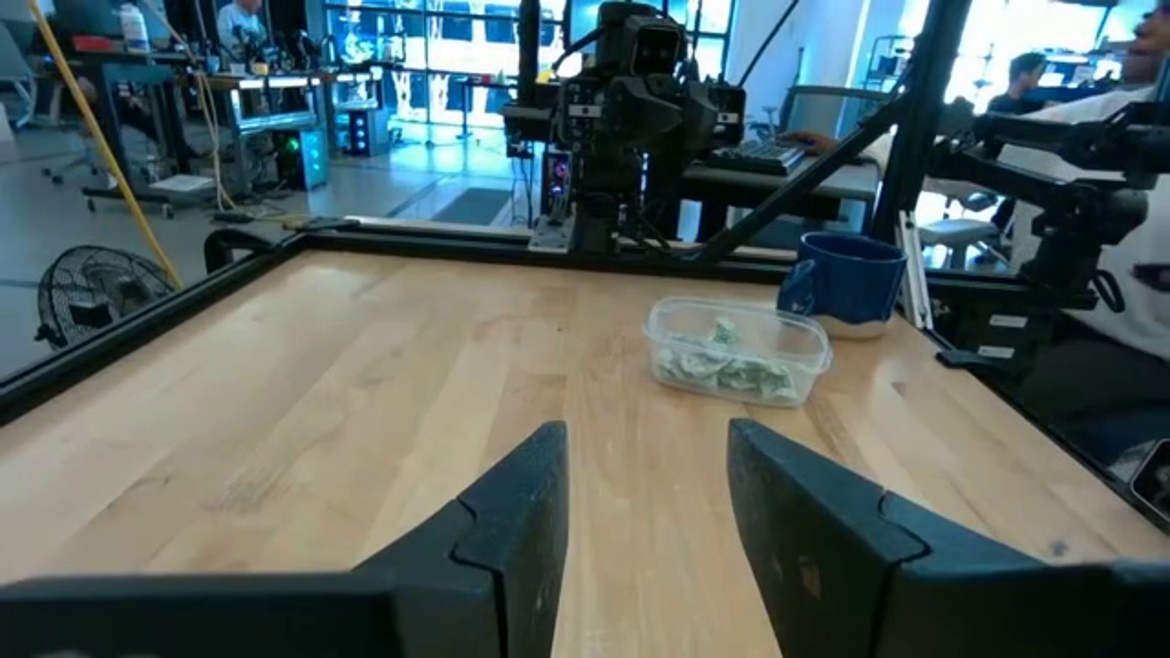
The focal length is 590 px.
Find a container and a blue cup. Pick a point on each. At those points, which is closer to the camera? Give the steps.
Container: pixel (744, 353), depth ~ 46.5 cm
Blue cup: pixel (843, 284), depth ~ 55.5 cm
Depths: 46.5 < 55.5
Closer to the camera: container
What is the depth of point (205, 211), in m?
4.051
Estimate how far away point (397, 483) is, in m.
0.344
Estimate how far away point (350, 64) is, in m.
4.469
